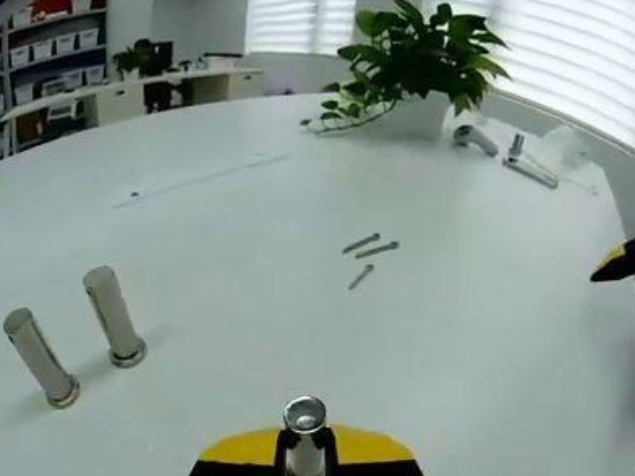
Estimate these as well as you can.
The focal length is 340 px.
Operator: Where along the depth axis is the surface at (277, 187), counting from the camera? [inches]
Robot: Around 17.2 in
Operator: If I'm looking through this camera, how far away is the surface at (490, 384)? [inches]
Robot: Around 7.8 in
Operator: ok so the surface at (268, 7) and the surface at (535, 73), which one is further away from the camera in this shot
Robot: The surface at (268, 7)
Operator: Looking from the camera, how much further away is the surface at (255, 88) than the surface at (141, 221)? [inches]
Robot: Around 107.5 in
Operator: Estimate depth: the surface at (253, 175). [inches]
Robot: Around 18.4 in
